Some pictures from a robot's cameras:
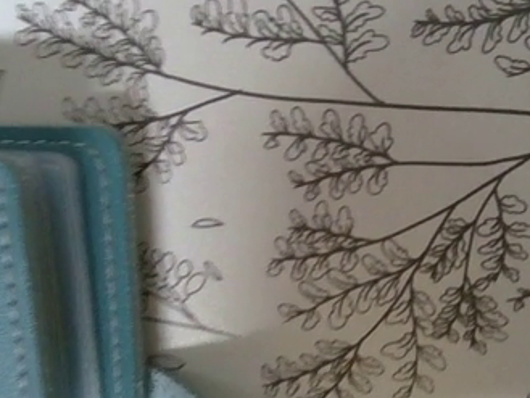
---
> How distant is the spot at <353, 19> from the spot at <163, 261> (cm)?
5 centimeters
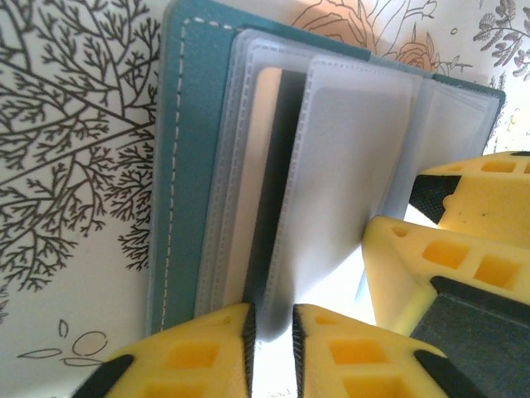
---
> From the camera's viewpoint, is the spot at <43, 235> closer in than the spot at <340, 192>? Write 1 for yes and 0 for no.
1
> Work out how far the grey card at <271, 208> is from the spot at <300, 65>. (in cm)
3 centimeters
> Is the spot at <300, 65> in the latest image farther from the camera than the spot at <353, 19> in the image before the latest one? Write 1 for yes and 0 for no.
0
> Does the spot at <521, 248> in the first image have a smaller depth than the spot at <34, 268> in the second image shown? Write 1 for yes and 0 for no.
0
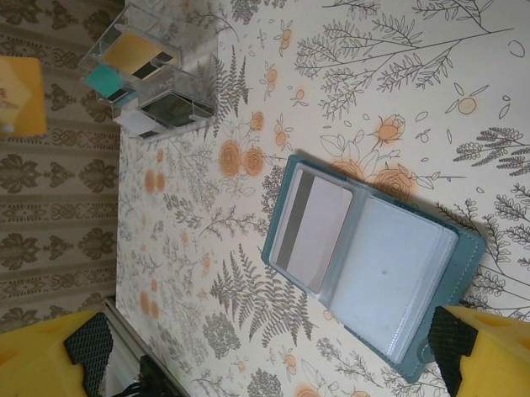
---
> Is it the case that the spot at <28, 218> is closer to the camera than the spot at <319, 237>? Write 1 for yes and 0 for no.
0
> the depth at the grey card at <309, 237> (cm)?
26 centimeters
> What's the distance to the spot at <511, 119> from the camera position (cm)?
17 centimeters
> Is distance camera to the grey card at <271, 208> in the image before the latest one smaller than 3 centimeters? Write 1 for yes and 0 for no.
0
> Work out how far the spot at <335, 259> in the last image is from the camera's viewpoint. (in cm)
24 centimeters
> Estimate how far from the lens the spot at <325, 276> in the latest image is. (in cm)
25 centimeters
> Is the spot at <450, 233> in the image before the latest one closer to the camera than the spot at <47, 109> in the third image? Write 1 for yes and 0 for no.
1
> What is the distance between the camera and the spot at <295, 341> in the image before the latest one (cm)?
9 centimeters
